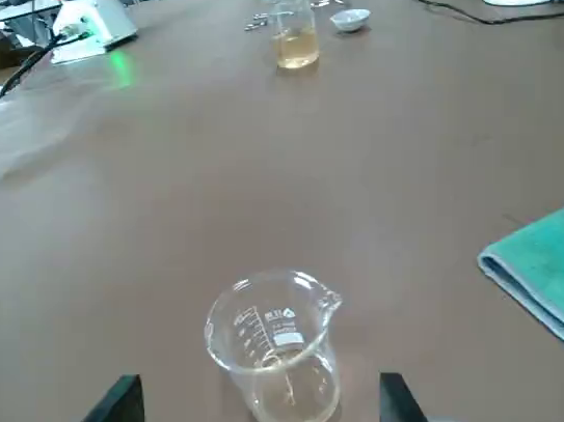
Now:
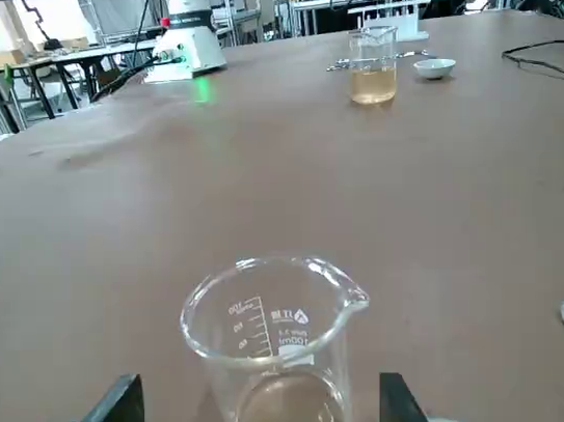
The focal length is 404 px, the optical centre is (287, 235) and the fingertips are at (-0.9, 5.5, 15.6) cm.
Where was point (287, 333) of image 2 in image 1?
[279, 326]
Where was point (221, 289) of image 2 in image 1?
[226, 310]
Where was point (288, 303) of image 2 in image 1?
[277, 305]
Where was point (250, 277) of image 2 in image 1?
[246, 294]
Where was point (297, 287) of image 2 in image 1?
[282, 294]
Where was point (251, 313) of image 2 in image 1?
[250, 319]
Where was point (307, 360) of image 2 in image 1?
[297, 340]
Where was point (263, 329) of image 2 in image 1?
[260, 327]
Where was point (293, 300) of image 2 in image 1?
[281, 303]
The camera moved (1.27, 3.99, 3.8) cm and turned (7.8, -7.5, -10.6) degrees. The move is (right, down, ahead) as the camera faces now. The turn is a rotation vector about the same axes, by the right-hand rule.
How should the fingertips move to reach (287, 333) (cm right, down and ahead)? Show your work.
Same point in image 1: (279, 326)
Lens distortion: small
Without the rotation = (279, 326) rotated by (-7.8, 7.5, 10.6) degrees = (310, 388)
Parallax in y = 388 - 333 = 55 px
Pixels from centre = 388 - 235 = 153 px
Depth = (focal length * move down - pixels from centre * move ahead) / parallax = (404 * 3.99 - 153 * 3.8) / 55 = (1611.96 - 581.4) / 55 = 1030.56 / 55 = 18.7 cm
Right of the camera = (x - centre x) * depth / focal length = (287 - 287) * 18.7 / 404 = 0.0 cm
Down from the camera = (y - centre y) * depth / focal length = (333 - 235) * 18.7 / 404 = 4.5 cm
Offset = (right, down, depth) - fingertips = (0.0, 4.5, 18.7) - (-0.9, 5.5, 15.6) = (0.9, -1.0, 3.1) cm
If I closed now, would that point be between the fingertips? no
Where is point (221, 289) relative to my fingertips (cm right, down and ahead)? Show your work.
Same point in image 1: (226, 310)
Lens distortion: small
Without the rotation = (226, 310) rotated by (-7.8, 7.5, 10.6) degrees = (260, 359)
Parallax in y = 359 - 289 = 70 px
Pixels from centre = 359 - 235 = 124 px
Depth = (focal length * move down - pixels from centre * move ahead) / parallax = (404 * 3.99 - 124 * 3.8) / 70 = (1611.96 - 471.2) / 70 = 1140.76 / 70 = 16.3 cm
Right of the camera = (x - centre x) * depth / focal length = (221 - 287) * 16.3 / 404 = -2.7 cm
Down from the camera = (y - centre y) * depth / focal length = (289 - 235) * 16.3 / 404 = 2.2 cm
Offset = (right, down, depth) - fingertips = (-2.7, 2.2, 16.3) - (-0.9, 5.5, 15.6) = (-1.8, -3.3, 0.7) cm
If I closed now, would that point be between the fingertips? no
